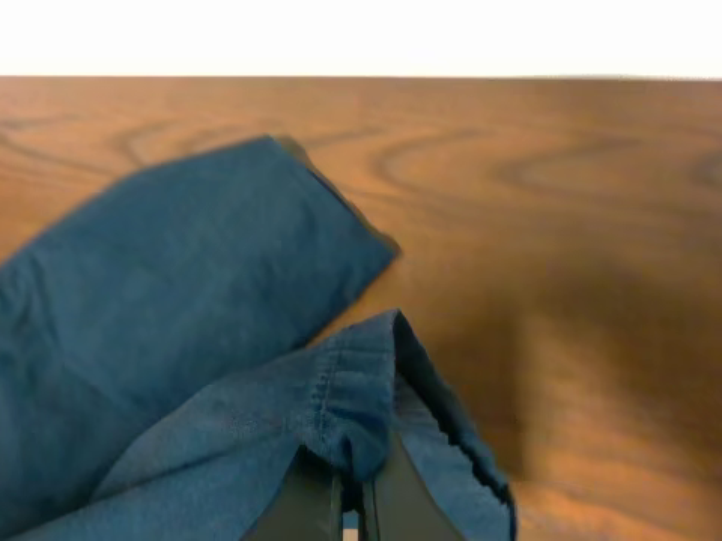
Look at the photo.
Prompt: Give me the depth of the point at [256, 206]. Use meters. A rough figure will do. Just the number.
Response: 0.42

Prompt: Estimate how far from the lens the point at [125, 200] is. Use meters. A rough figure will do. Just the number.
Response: 0.46

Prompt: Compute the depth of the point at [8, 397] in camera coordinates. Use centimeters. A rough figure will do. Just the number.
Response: 37

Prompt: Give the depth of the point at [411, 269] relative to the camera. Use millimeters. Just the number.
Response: 367

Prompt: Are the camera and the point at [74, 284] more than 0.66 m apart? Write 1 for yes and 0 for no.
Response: 0

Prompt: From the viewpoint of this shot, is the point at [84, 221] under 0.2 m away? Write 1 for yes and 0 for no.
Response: 0

